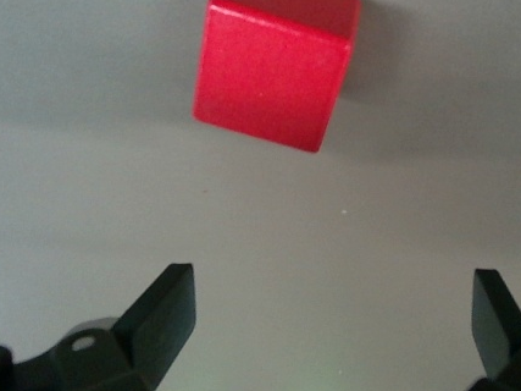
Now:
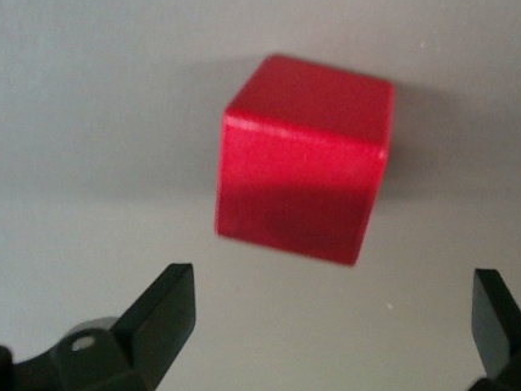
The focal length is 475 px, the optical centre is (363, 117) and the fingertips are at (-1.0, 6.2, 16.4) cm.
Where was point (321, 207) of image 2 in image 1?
[291, 93]
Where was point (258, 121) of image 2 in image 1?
[239, 10]
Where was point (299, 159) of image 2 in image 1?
[275, 46]
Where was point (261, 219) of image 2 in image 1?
[236, 103]
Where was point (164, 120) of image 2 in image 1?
[144, 18]
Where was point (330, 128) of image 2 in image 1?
[303, 22]
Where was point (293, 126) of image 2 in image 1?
[271, 17]
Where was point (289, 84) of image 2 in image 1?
out of view
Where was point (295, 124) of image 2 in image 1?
[273, 15]
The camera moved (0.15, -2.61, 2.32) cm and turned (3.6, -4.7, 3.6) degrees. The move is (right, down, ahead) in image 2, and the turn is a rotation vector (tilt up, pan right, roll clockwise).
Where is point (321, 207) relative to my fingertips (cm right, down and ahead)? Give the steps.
In image 1: (291, 93)
Lens distortion: small
Without the rotation = (291, 93) rotated by (-3.6, 4.7, -3.6) degrees = (330, 126)
Parallax in y = 126 - 207 = -81 px
Pixels from centre = 126 - 117 = 9 px
Depth = (focal length × move down - pixels from centre × move ahead) / parallax = (475 × (-2.61) - 9 × 2.32) / (-81) = (-1239.75 - 20.88) / (-81) = -1260.63 / (-81) = 15.6 cm
Right of the camera = (x - centre x) × depth / focal length = (321 - 363) × 15.6 / 475 = -1.4 cm
Down from the camera = (y - centre y) × depth / focal length = (207 - 117) × 15.6 / 475 = 3.0 cm
From the fingertips = (right, down, depth) - fingertips = (-1.4, 3.0, 15.6) - (-1.0, 6.2, 16.4) = (-0.4, -3.2, -0.8) cm
Between the fingers? no
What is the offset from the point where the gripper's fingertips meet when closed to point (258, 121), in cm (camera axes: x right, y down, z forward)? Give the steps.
In image 1: (239, 10)
Lens distortion: small
Without the rotation = (239, 10) rotated by (-3.6, 4.7, -3.6) degrees = (276, 49)
Parallax in y = 49 - 121 = -72 px
Pixels from centre = 49 - 117 = -68 px
Depth = (focal length × move down - pixels from centre × move ahead) / parallax = (475 × (-2.61) - (-68) × 2.32) / (-72) = (-1239.75 - (-157.76)) / (-72) = -1081.99 / (-72) = 15.0 cm
Right of the camera = (x - centre x) × depth / focal length = (258 - 363) × 15.0 / 475 = -3.3 cm
Down from the camera = (y - centre y) × depth / focal length = (121 - 117) × 15.0 / 475 = 0.1 cm
From the fingertips = (right, down, depth) - fingertips = (-3.3, 0.1, 15.0) - (-1.0, 6.2, 16.4) = (-2.3, -6.1, -1.4) cm
Between the fingers? no
